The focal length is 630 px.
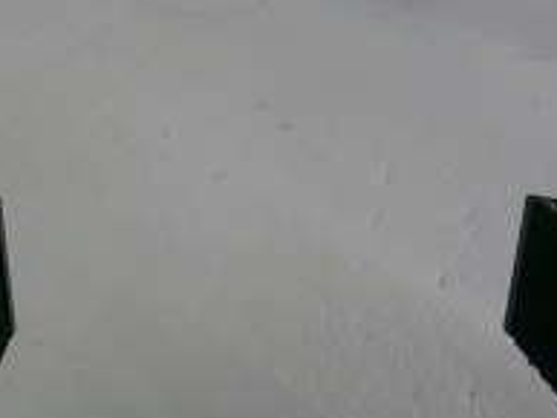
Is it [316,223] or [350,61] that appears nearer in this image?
[316,223]

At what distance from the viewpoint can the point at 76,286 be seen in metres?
0.185

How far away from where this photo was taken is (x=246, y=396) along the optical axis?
161 mm

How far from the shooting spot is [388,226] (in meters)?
0.195

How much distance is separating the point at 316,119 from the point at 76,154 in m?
0.088

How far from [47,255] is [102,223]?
0.020 metres

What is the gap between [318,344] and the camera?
0.170m

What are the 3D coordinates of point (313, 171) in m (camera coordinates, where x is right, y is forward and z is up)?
(0.011, 0.211, 0.012)

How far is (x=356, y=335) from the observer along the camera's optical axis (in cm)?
17.1

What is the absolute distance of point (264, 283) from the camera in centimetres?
18.3

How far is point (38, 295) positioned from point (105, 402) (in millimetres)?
43

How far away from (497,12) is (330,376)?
0.175m

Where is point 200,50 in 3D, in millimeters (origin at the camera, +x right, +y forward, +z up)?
(-33, 261, 67)

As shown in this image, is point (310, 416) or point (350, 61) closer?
point (310, 416)

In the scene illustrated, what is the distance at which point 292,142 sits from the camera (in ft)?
0.728

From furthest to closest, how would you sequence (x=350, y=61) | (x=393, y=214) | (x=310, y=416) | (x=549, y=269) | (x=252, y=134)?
(x=350, y=61) > (x=252, y=134) > (x=393, y=214) > (x=310, y=416) > (x=549, y=269)

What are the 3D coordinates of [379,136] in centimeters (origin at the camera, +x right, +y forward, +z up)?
(3.3, 22.1, 2.5)

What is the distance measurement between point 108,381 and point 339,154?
0.347 feet

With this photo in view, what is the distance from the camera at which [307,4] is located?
0.279m

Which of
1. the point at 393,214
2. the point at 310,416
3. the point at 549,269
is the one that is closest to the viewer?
the point at 549,269

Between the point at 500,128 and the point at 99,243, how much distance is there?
0.453 ft

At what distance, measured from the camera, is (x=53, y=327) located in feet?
0.579
